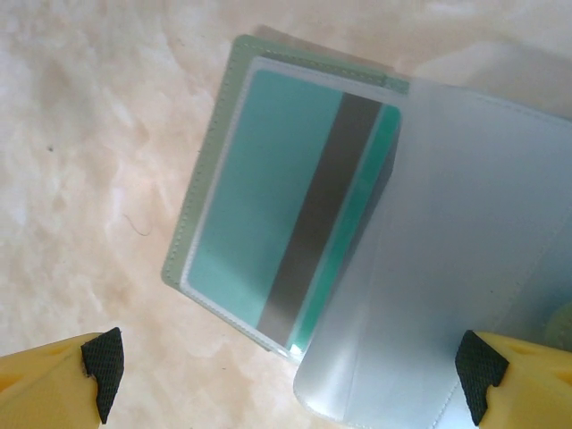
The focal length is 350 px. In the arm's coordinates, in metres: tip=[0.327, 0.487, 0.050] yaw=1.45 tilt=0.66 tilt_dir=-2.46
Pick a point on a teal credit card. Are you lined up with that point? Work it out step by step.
Teal credit card: at (268, 197)
Going straight down, the gripper lands at: (319, 329)
Error right in the picture ≈ -0.020 m
Error up in the picture ≈ 0.043 m
Picture right, in the arm's axes = (cos(yaw), sin(yaw)) = (cos(1.45), sin(1.45)) = (0.121, 0.993)
Picture up, in the arm's axes = (-sin(yaw), cos(yaw)) = (-0.993, 0.121)
Move = error right · picture right + error up · picture up = -0.020 · (0.121, 0.993) + 0.043 · (-0.993, 0.121) = (-0.045, -0.015) m
Goal = tip + move = (0.327, 0.487) + (-0.045, -0.015) = (0.282, 0.472) m
Length of the move = √((-0.045)² + (-0.015)²) = 0.047 m
Lined up (within 0.02 m)? 0.047 ≥ 0.02, so no
